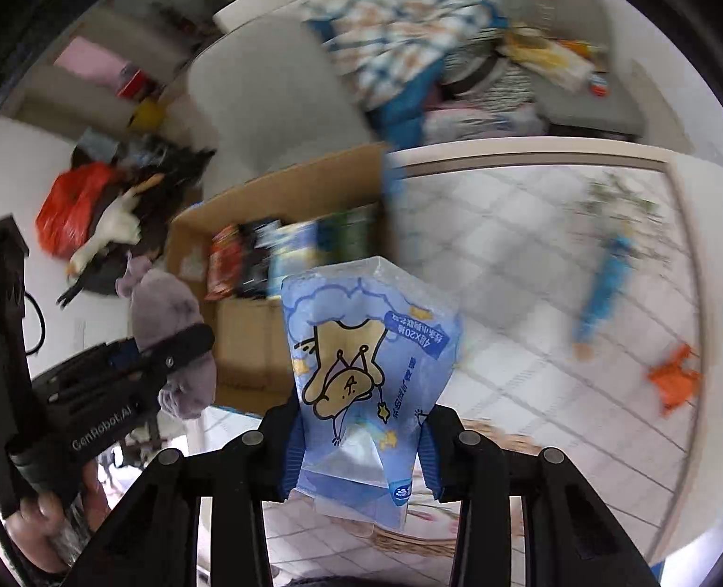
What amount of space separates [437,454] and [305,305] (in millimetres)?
62

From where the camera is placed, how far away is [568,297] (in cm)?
26.3

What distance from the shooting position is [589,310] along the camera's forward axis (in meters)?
0.245

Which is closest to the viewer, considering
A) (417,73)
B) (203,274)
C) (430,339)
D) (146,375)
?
(430,339)

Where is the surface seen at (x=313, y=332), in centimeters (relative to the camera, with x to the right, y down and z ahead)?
(-1.5, 1.2, 9.1)

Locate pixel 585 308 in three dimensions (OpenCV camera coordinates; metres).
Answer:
(0.252, 0.012, 0.253)

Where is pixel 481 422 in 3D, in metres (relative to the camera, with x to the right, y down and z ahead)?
(0.134, 0.141, 0.279)

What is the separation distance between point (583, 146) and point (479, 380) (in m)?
0.343

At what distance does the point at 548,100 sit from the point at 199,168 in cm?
197.2

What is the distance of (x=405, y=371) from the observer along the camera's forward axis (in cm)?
9.2

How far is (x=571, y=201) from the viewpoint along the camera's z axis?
27.1cm

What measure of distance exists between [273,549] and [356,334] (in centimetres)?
52.9

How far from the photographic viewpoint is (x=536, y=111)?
0.612m

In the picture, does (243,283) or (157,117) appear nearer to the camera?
(243,283)

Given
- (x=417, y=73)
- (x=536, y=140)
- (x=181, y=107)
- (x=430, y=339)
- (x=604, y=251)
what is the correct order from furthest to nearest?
(x=181, y=107) → (x=417, y=73) → (x=536, y=140) → (x=604, y=251) → (x=430, y=339)

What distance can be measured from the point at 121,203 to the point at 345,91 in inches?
55.35

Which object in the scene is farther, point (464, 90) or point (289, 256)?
point (464, 90)

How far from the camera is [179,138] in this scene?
1.986m

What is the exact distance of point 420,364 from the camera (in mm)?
92

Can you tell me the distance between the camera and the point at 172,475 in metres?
0.055

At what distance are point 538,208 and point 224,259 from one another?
0.423 meters

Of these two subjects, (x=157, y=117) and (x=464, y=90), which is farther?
(x=157, y=117)

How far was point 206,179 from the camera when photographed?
1660mm
